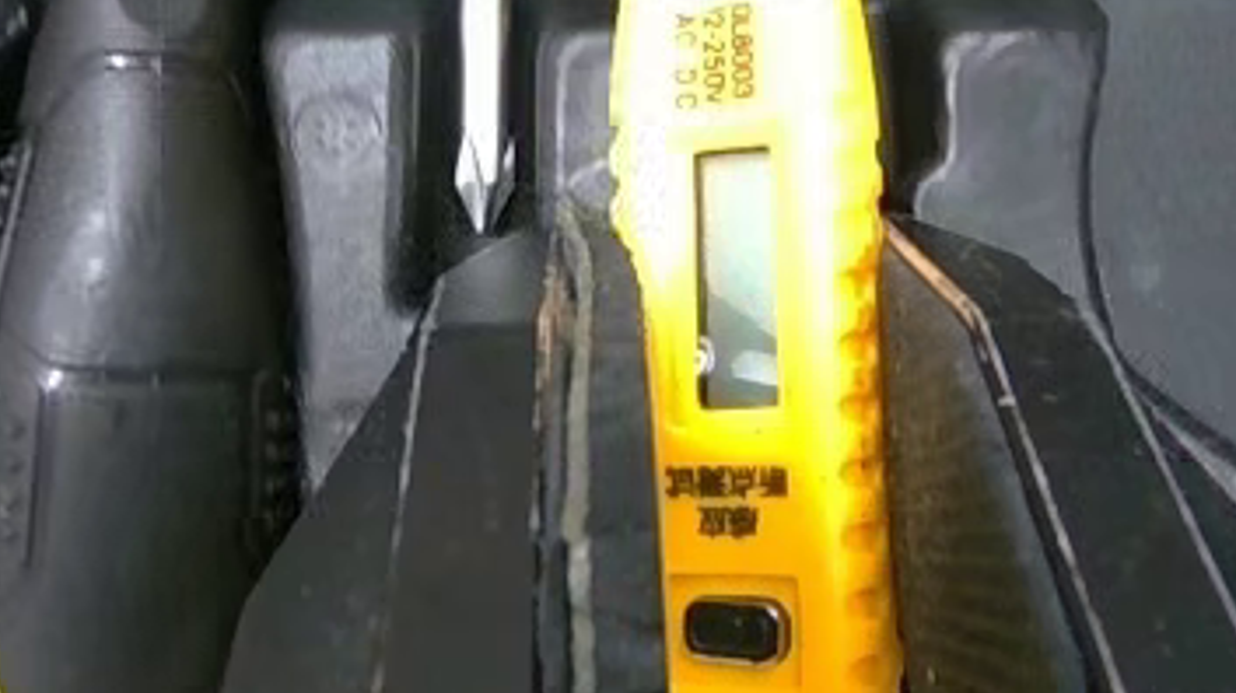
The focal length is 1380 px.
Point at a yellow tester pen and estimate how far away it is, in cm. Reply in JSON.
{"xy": [737, 96], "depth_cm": 9.8}
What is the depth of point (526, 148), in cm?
11.1
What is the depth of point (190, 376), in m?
0.103
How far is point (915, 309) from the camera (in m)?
0.086
